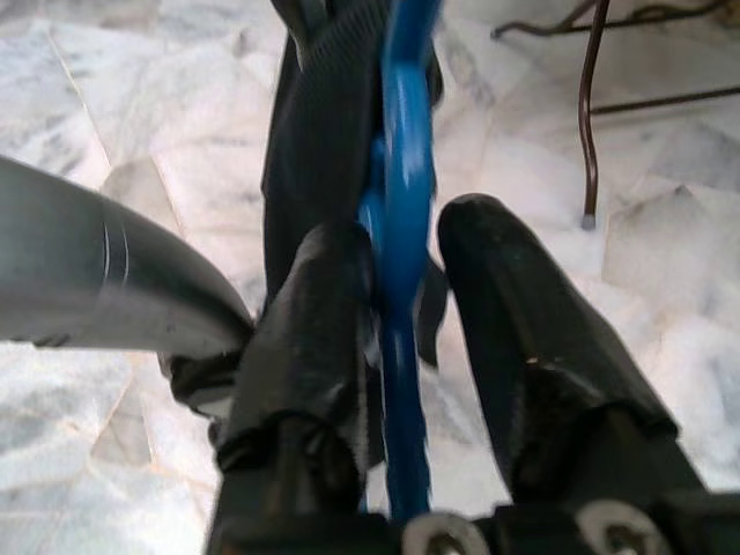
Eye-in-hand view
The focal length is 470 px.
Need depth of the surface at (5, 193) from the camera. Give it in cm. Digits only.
20.6
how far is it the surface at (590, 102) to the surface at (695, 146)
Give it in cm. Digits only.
25.2
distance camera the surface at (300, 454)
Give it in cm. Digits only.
6.8
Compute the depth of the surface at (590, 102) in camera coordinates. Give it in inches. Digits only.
39.2
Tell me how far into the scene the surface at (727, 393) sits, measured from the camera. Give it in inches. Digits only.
29.5
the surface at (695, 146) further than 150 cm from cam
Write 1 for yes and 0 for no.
0
